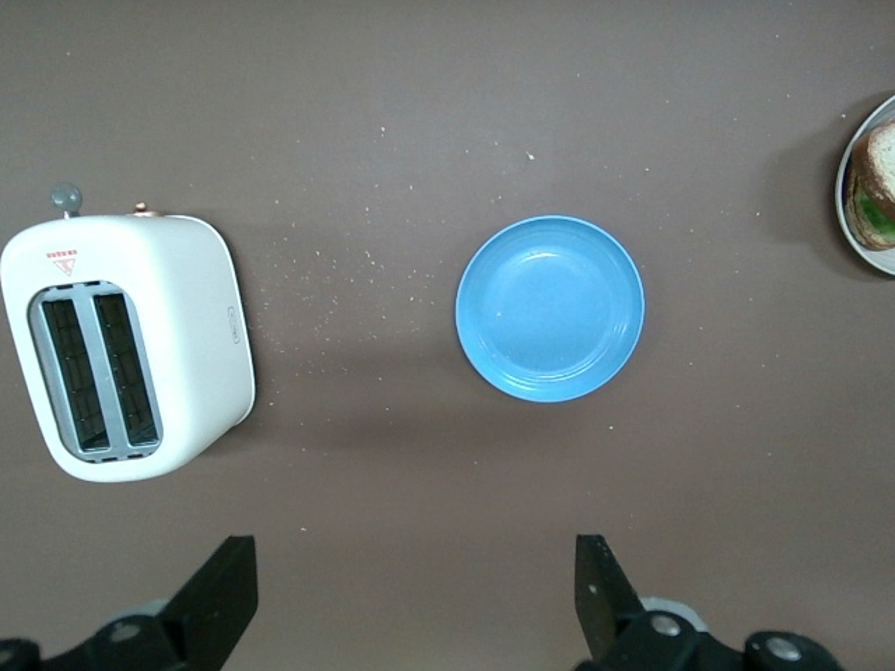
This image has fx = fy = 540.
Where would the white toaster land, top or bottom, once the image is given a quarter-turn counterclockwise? Bottom.
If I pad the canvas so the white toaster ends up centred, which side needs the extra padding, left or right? Left.
